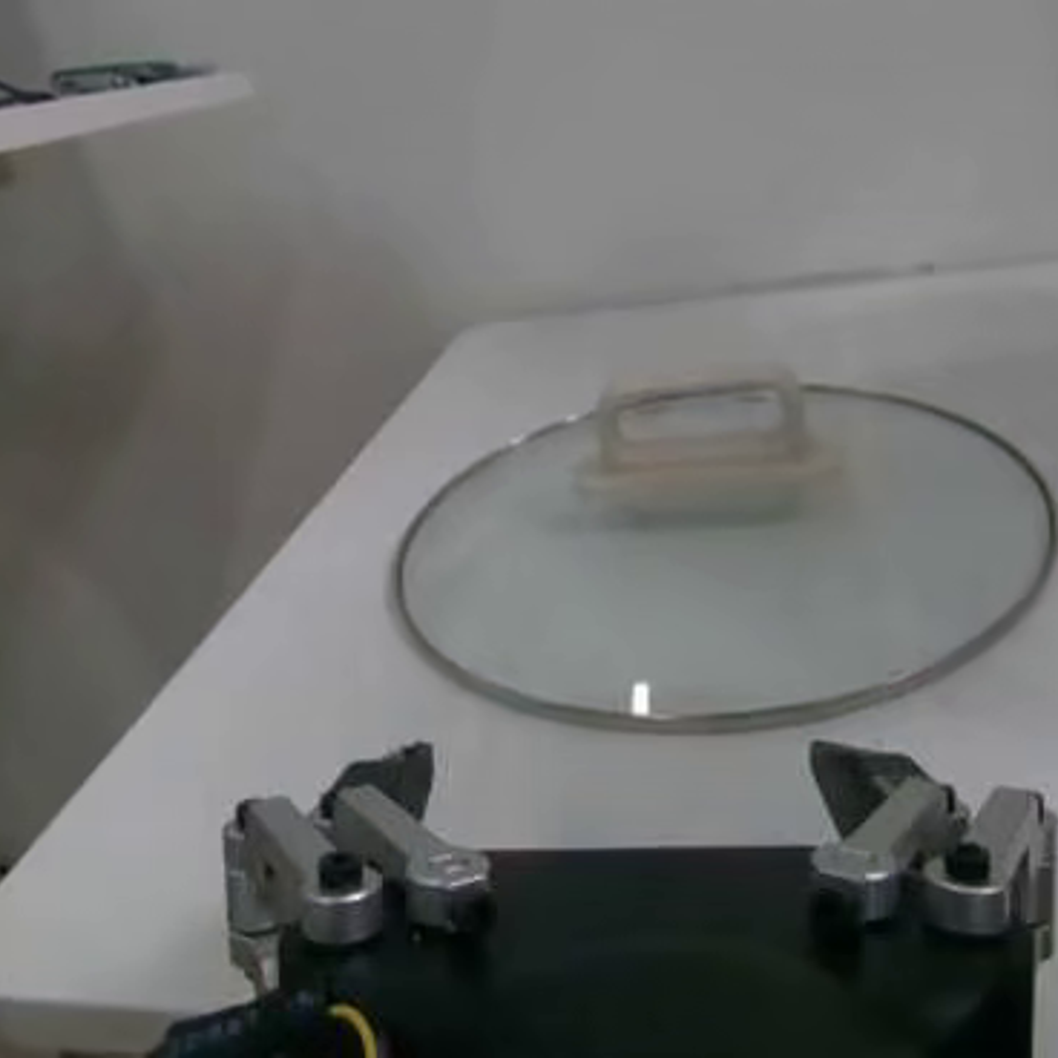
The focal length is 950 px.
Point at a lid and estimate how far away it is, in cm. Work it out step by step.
Location: (754, 544)
Edge pixels: (401, 552), (1053, 552)
Apparent size = 1053 - 401 = 652 px
True size ≈ 27.4 cm
Distance from the camera = focal length × true size / apparent size = 950 × 27.4 / 652 = 39.9 cm
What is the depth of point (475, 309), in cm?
76.7
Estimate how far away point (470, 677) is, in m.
0.345
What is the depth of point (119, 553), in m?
0.948
